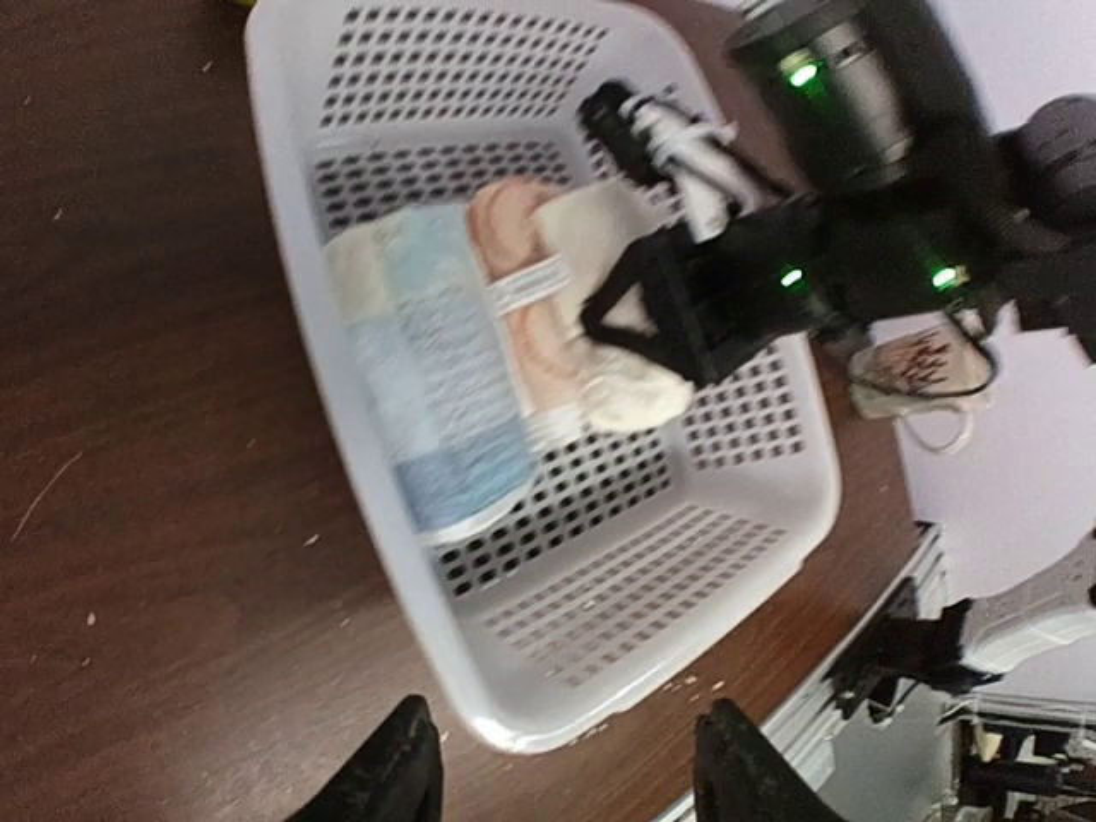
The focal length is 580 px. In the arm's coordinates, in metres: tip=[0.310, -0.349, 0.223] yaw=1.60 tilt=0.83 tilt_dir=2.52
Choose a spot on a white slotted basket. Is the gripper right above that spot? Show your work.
White slotted basket: at (648, 540)
Going straight down, the gripper lands at: (335, 603)
Gap right in the picture ~ 0.180 m
Gap up in the picture ~ 0.036 m
Picture right, in the arm's axes = (cos(yaw), sin(yaw)) = (cos(1.60), sin(1.60)) = (-0.029, 1.000)
Picture up, in the arm's axes = (-sin(yaw), cos(yaw)) = (-1.000, -0.029)
Move = gap right * picture right + gap up * picture up = 0.180 * (-0.029, 1.000) + 0.036 * (-1.000, -0.029) = (-0.041, 0.179) m
Target = tip + move = (0.310, -0.349) + (-0.041, 0.179) = (0.269, -0.170) m
Distance to move = sqrt((-0.041)**2 + 0.179**2) = 0.184 m
Lined up (within 0.02 m)? 0.184 >= 0.02, so no
